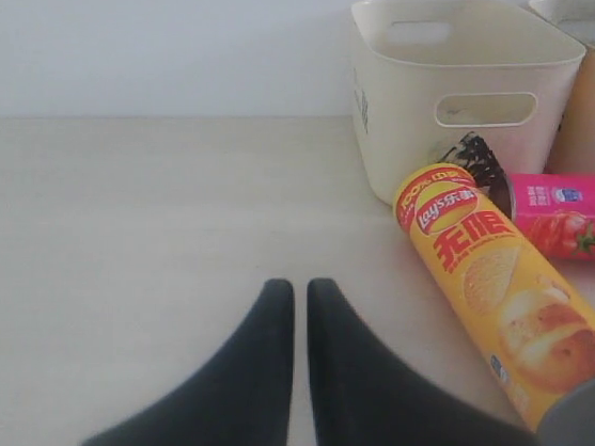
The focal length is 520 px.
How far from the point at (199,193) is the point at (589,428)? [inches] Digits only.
15.2
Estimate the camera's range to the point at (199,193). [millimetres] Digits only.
540
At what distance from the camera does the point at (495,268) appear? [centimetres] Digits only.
33.2
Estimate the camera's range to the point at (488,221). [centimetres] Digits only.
36.1
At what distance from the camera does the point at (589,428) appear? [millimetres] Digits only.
281
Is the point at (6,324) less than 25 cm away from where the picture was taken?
no
